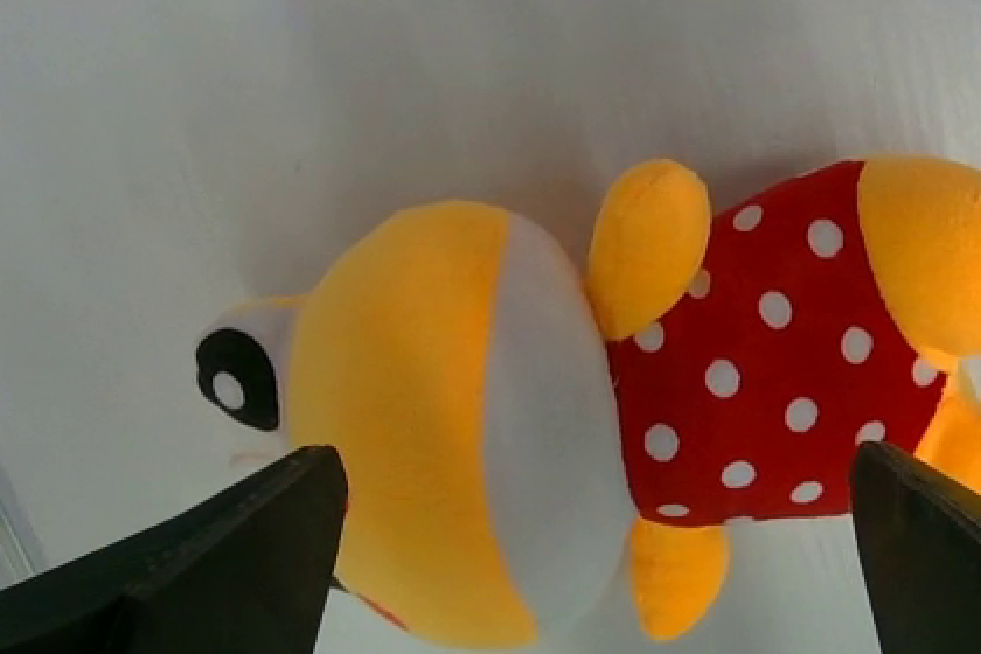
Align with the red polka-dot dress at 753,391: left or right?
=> Right
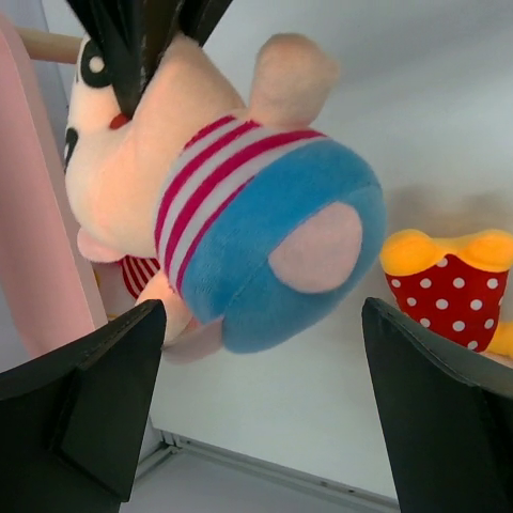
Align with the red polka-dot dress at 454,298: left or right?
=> Right
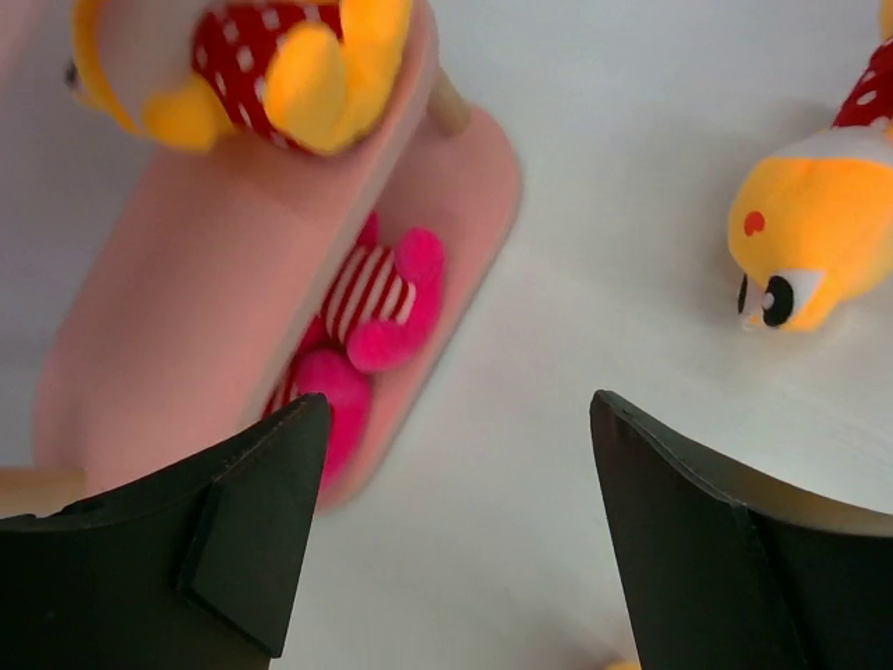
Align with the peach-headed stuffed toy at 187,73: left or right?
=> Left
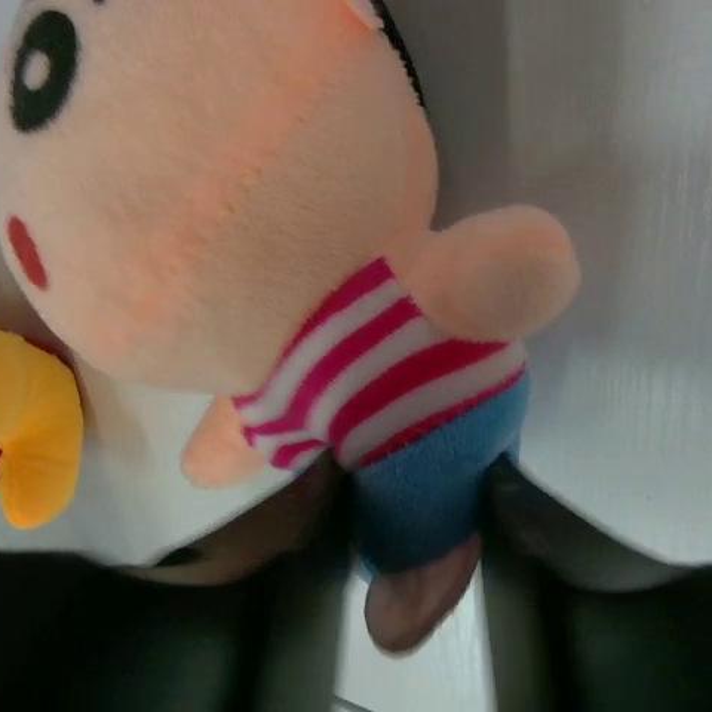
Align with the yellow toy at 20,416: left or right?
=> Left
